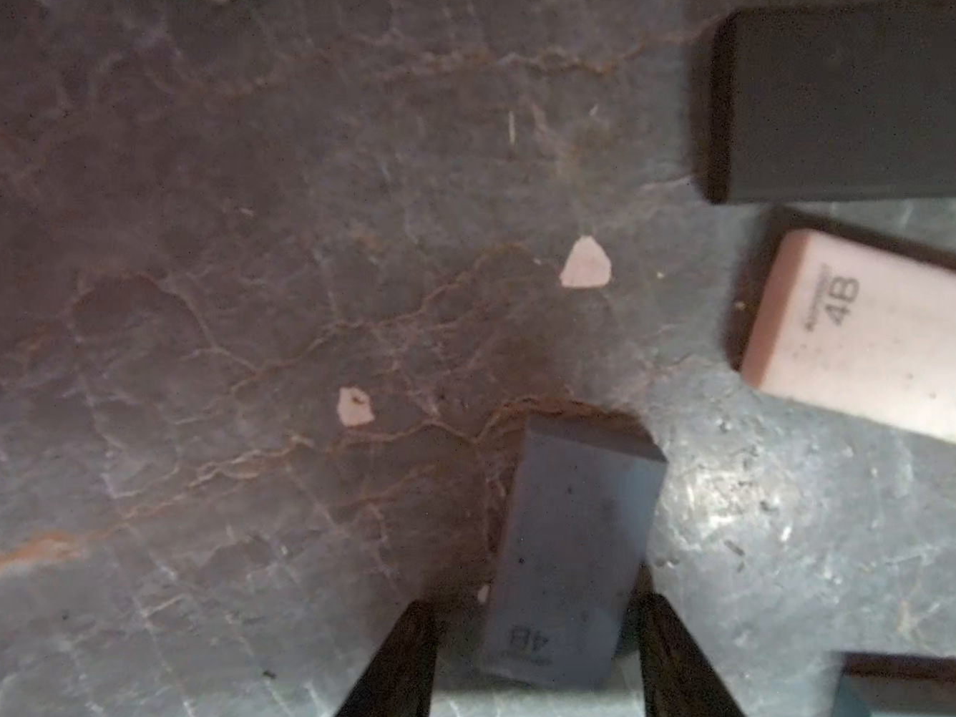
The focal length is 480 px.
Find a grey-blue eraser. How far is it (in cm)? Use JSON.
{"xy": [587, 481], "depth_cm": 8.1}
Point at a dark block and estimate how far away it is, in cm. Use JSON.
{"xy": [879, 99], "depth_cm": 6.9}
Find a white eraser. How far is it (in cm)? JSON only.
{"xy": [893, 340], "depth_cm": 7.6}
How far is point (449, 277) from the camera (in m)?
0.08
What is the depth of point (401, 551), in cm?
9.4
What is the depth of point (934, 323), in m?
0.07
